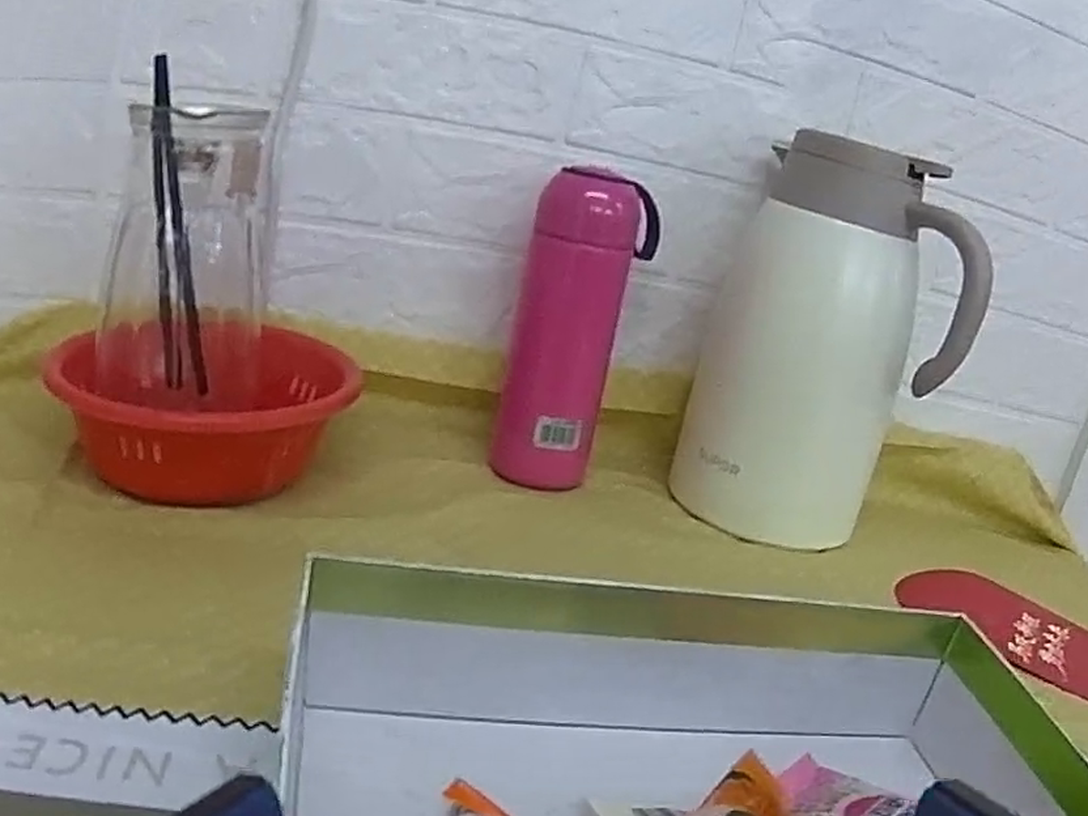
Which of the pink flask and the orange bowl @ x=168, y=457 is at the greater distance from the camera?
pink flask
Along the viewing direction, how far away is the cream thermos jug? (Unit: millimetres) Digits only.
578
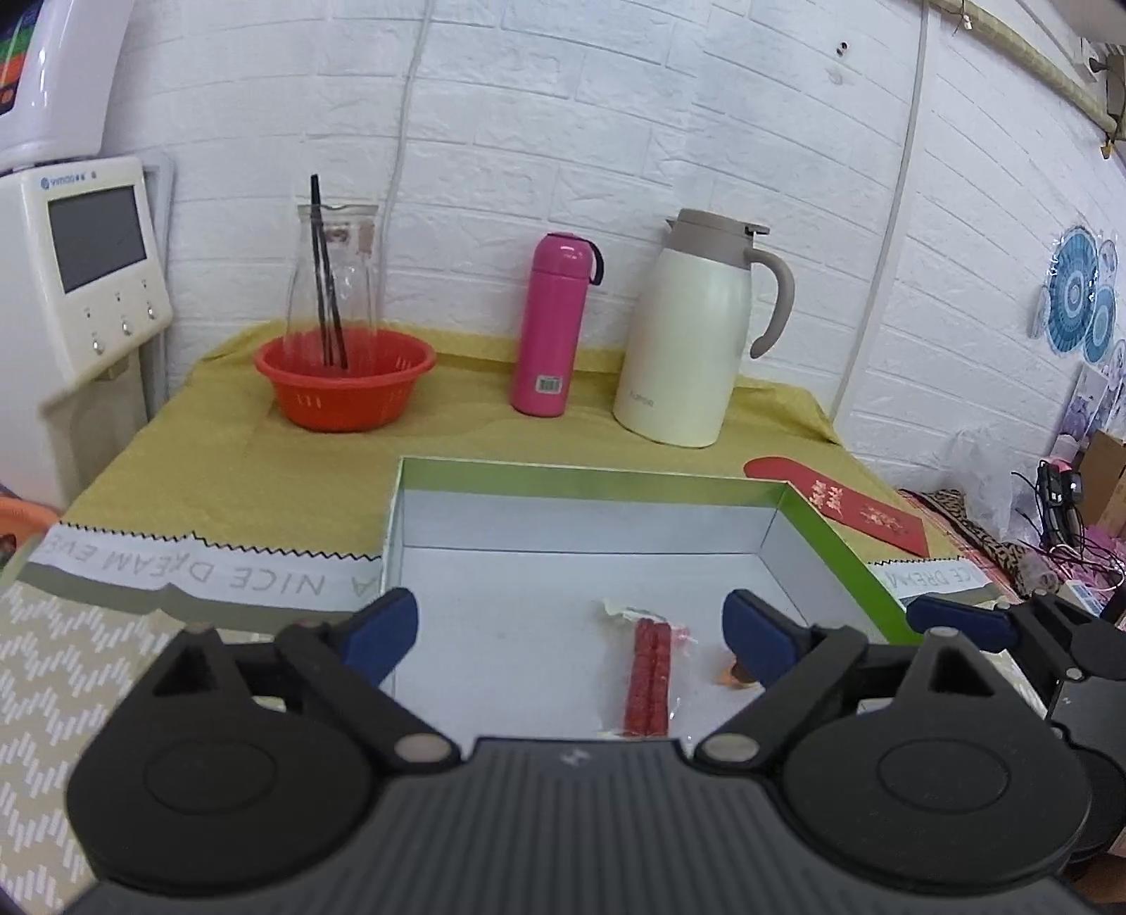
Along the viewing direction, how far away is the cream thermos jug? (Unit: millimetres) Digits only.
531
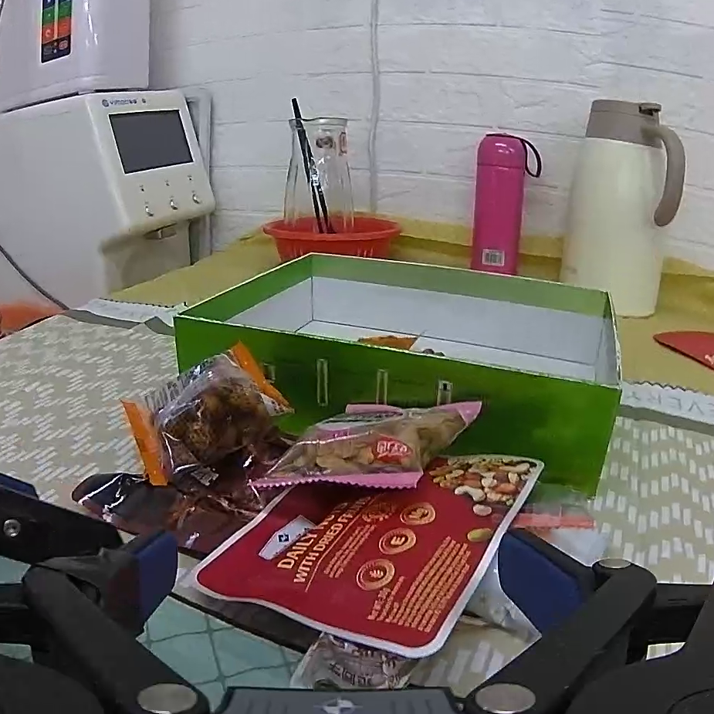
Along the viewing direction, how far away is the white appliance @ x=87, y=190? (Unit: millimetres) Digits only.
745
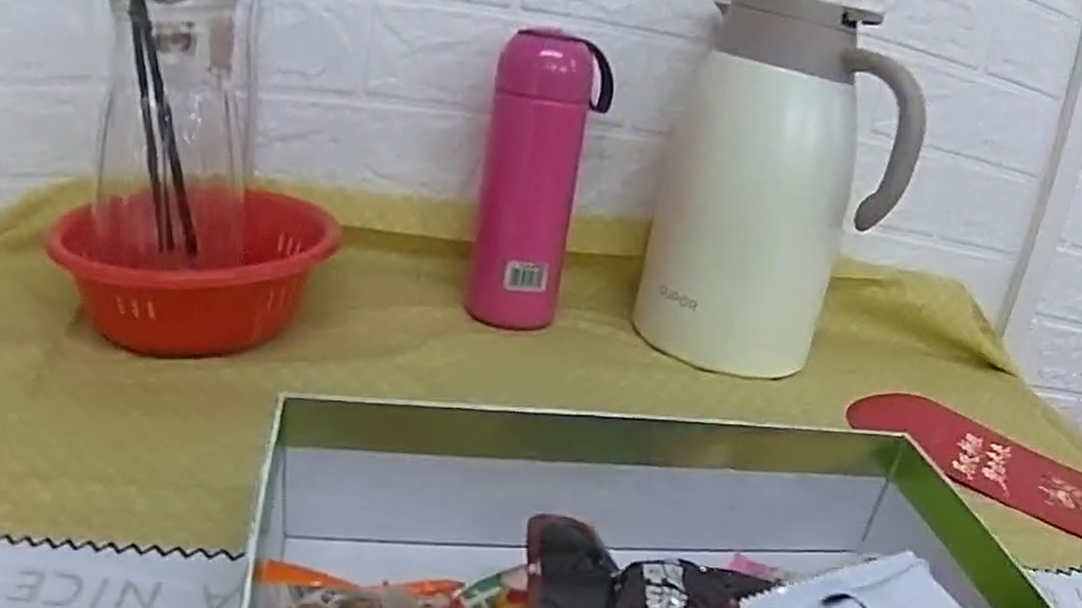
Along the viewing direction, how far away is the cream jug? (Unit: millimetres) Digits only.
535
